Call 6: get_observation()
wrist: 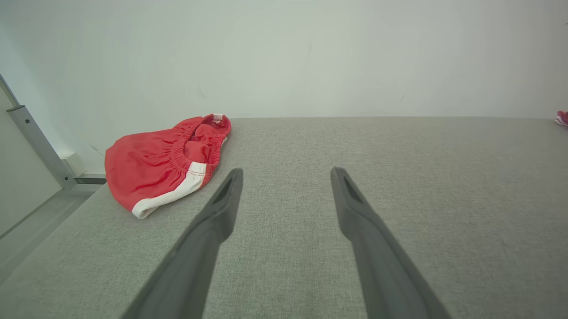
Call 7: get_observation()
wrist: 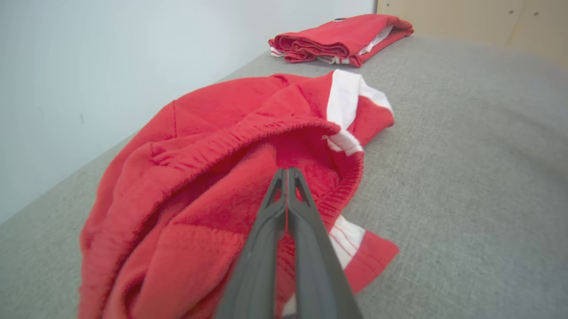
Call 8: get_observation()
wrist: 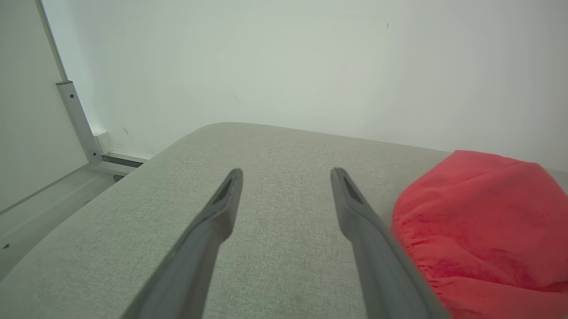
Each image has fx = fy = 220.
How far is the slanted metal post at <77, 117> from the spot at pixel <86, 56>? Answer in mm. Best guess: 211 mm.
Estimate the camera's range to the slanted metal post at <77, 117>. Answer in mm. That's 708 mm.
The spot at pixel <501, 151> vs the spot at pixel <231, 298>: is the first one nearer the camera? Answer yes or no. no
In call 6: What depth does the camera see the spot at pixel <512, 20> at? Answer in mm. The spot at pixel <512, 20> sits about 491 mm away.
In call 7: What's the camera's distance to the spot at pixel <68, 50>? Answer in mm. I'd say 301 mm.
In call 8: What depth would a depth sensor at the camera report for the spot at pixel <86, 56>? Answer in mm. 705 mm from the camera.
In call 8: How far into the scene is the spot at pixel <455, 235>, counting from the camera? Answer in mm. Depth: 174 mm.
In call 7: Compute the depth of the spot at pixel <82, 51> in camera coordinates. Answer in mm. That's 314 mm.
